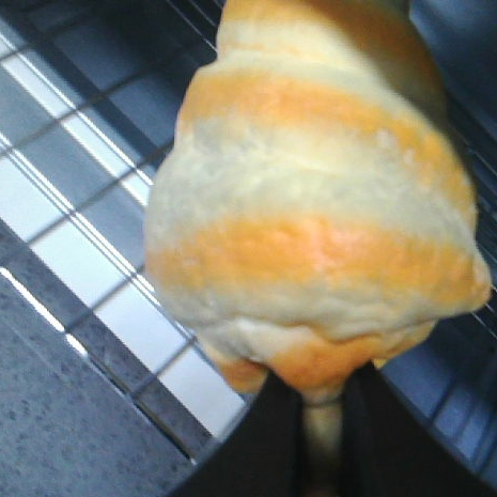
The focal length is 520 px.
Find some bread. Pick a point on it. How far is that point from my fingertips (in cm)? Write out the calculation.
Where the fingertips would meet: pixel (326, 387), depth ≈ 11.7 cm
Bread: pixel (311, 214), depth ≈ 9.0 cm
Forward = object depth − fingertip depth = 9.0 − 11.7 = -2.7 cm
Right of the fingertips ≈ -0.3 cm
Down from the fingertips ≈ -3.7 cm
Distance = √(forward² + right² + down²) = √((-2.7)² + (-0.3)² + (-3.7)²) = 4.6 cm
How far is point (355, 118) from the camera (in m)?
0.097
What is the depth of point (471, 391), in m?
0.229
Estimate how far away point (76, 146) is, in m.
0.188
